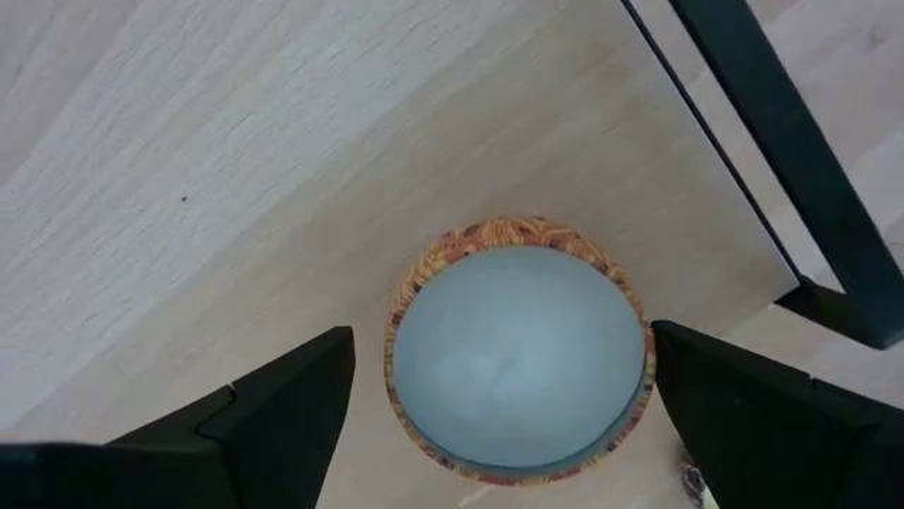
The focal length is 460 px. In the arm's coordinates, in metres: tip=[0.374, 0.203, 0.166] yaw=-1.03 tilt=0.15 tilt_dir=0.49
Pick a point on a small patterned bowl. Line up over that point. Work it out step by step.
Small patterned bowl: pixel (519, 348)
Going straight down, the gripper lands at: (497, 339)
Offset right in the picture ≈ 0.004 m
Offset up in the picture ≈ 0.002 m
Picture right, in the arm's axes = (cos(yaw), sin(yaw)) = (cos(-1.03), sin(-1.03)) = (0.515, -0.857)
Picture up, in the arm's axes = (-sin(yaw), cos(yaw)) = (0.857, 0.515)
Move = offset right × picture right + offset up × picture up = 0.004 × (0.515, -0.857) + 0.002 × (0.857, 0.515) = (0.004, -0.002) m
Goal = tip + move = (0.374, 0.203) + (0.004, -0.002) = (0.378, 0.201) m
Distance to move = √(0.004² + (-0.002)²) = 0.004 m
Lined up before the move (within 0.02 m)? 0.004 < 0.02, so yes
